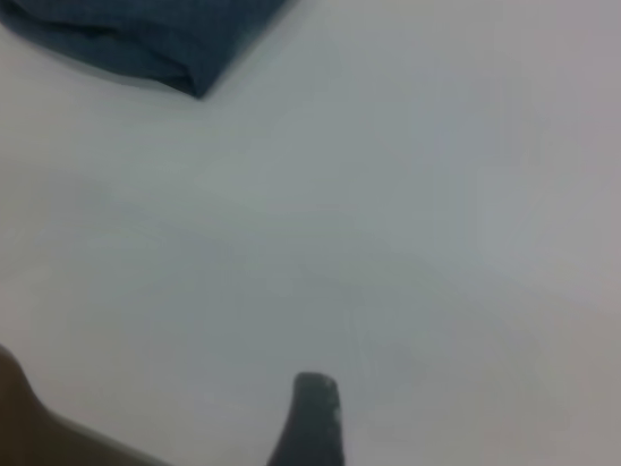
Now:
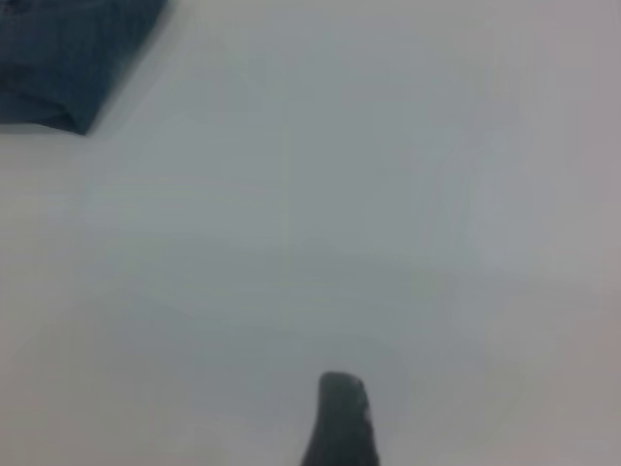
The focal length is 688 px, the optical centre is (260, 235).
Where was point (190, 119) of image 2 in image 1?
[304, 100]
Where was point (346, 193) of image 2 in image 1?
[446, 198]
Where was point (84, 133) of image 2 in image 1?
[200, 97]
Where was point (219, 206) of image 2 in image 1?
[317, 189]
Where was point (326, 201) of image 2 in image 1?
[425, 202]
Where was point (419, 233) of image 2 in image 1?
[515, 250]
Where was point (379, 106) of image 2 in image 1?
[495, 117]
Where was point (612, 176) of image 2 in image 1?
out of view
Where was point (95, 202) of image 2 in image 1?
[200, 163]
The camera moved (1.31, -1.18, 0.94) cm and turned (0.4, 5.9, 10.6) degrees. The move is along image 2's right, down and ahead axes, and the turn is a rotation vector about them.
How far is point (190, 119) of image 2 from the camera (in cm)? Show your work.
Same point in image 1: (304, 100)
Lens distortion: small
With the camera's turn undone = (304, 100) rotated by (-0.4, -5.9, -10.6) degrees = (208, 106)
Parallax in x = 208 - 190 = 18 px
Pixels from centre = 208 - 260 = -52 px
Depth = (focal length × move right - pixels from centre × move ahead) / parallax = (688 × 1.31 - (-52) × 0.94) / 18 = (901.28 - (-48.88)) / 18 = 950.16 / 18 = 52.8 cm
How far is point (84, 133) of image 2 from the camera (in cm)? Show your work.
Same point in image 1: (200, 97)
Lens distortion: small
With the camera's turn undone = (200, 97) rotated by (-0.4, -5.9, -10.6) degrees = (104, 120)
Parallax in x = 104 - 84 = 20 px
Pixels from centre = 104 - 260 = -156 px
Depth = (focal length × move right - pixels from centre × move ahead) / parallax = (688 × 1.31 - (-156) × 0.94) / 20 = (901.28 - (-146.64)) / 20 = 1047.92 / 20 = 52.4 cm
